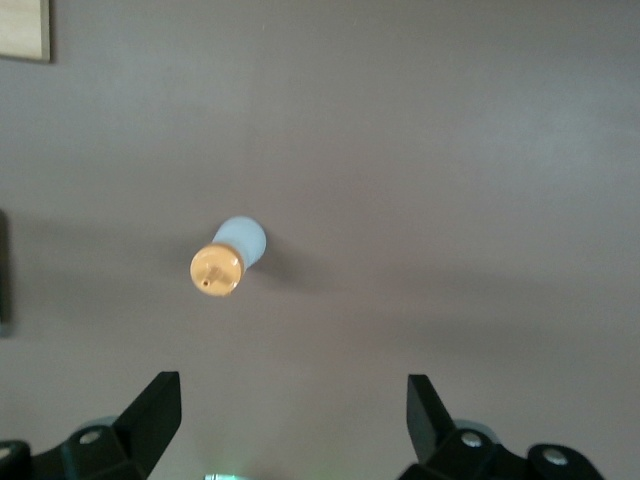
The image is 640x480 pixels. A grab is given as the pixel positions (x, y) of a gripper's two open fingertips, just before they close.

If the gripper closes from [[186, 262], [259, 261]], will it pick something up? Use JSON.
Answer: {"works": true}

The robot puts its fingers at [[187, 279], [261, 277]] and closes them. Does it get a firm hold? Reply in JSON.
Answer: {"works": true}

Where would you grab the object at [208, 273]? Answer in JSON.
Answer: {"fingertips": [[201, 238], [248, 285]]}

